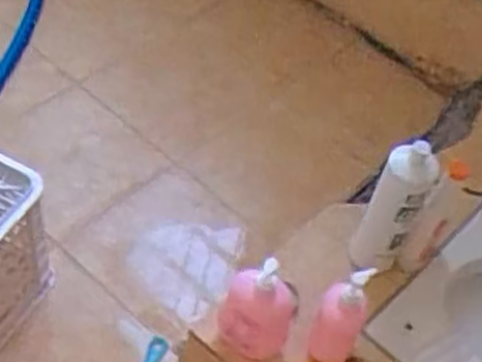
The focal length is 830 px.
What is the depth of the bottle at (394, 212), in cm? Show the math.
Endpoints: (426, 141), (362, 269)
Physical size ≈ 21.6 cm
Apparent size = √((426 - 362)² + (269 - 141)²) = 143 px
Depth = focal length × physical size / apparent size = 830 × 21.6 / 143 = 125.4 cm
